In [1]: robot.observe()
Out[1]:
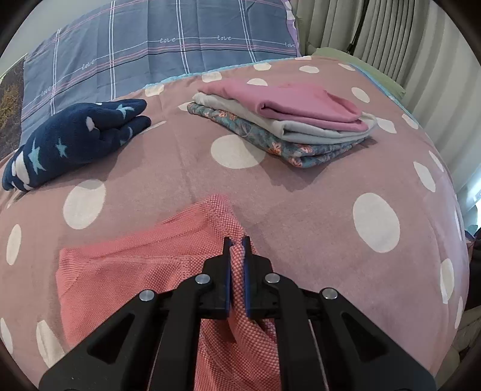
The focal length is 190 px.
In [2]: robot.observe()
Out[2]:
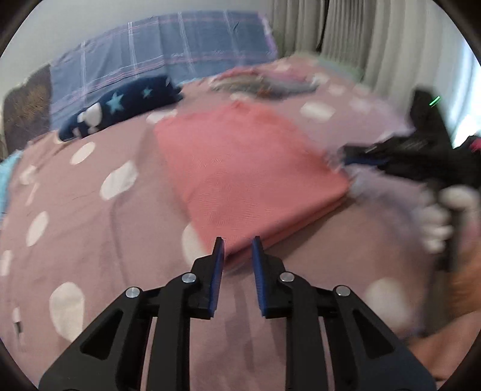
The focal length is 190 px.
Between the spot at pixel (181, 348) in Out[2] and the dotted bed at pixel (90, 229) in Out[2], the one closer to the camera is the spot at pixel (181, 348) in Out[2].
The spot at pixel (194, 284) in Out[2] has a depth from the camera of 0.072 meters.
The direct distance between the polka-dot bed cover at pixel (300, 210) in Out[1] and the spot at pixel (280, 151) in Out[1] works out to 0.061 meters.
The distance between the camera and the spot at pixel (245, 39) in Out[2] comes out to 0.874 meters.
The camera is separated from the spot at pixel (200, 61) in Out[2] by 0.813 meters.
